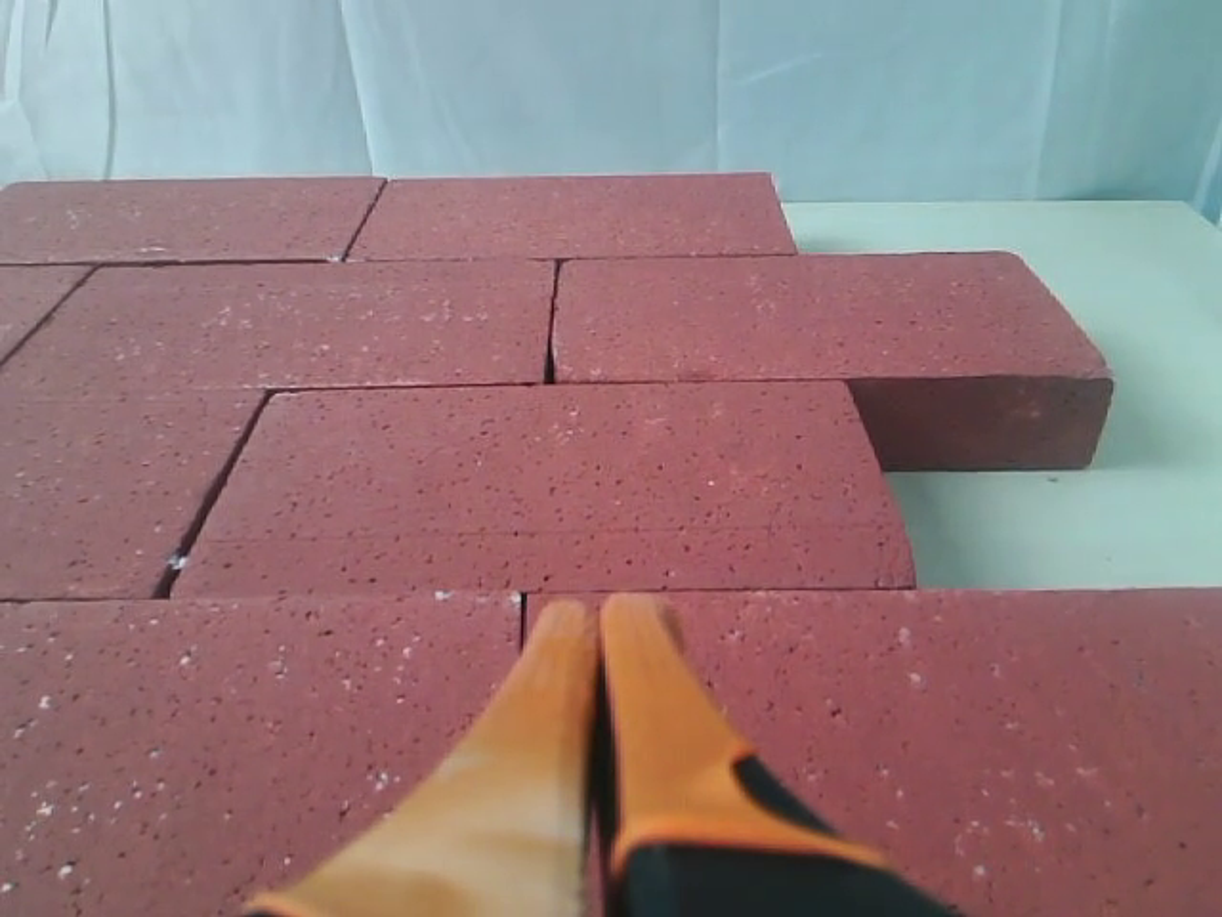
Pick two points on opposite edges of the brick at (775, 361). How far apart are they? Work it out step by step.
True size ≈ 23.1 cm
Edges: (556, 361), (1102, 361)
Size in pixels = 1102 − 556 = 546 px
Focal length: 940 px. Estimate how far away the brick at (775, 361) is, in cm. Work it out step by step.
Distance from the camera = focal length × true size / size in pixels = 940 × 23.1 / 546 = 39.8 cm
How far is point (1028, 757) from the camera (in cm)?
24.5
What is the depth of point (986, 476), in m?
0.416
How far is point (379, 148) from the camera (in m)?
0.680
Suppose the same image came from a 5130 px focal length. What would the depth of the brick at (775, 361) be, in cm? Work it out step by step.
Distance from the camera = focal length × true size / size in pixels = 5130 × 23.1 / 546 = 217.0 cm
